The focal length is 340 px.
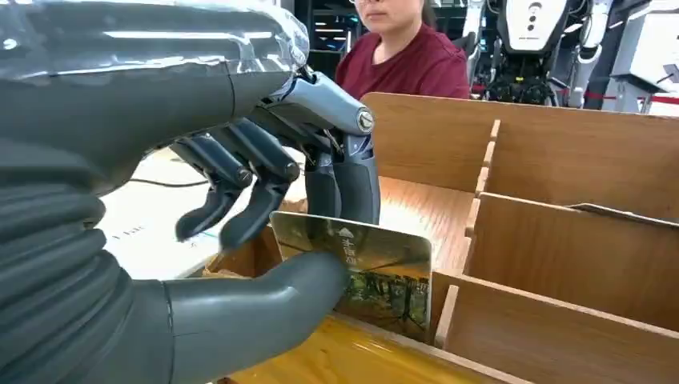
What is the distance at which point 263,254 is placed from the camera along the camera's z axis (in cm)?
16.8

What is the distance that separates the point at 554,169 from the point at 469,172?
1.94 inches

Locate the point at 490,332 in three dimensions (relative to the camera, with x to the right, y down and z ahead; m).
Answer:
(0.054, 0.052, 0.127)

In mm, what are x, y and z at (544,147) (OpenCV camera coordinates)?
(120, -28, 205)

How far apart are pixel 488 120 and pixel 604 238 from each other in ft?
0.330

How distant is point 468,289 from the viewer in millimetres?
125

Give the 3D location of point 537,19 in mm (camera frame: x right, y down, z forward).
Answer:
(921, -836, 1624)

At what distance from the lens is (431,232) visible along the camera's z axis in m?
0.202

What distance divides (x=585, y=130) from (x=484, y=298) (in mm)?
134

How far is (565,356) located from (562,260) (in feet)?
0.151

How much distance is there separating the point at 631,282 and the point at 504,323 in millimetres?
63

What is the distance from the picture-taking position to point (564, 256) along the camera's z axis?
0.487 ft

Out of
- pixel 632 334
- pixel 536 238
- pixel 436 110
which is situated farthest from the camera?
pixel 436 110

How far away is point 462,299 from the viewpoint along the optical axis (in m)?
0.127

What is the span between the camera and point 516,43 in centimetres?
168.3

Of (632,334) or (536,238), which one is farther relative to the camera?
(536,238)

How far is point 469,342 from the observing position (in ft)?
0.430

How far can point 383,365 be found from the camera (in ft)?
0.370

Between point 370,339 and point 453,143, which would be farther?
point 453,143

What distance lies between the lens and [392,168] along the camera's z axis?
9.95 inches

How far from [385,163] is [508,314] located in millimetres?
150

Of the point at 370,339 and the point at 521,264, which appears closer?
the point at 370,339

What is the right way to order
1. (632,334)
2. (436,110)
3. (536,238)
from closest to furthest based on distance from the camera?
(632,334) → (536,238) → (436,110)
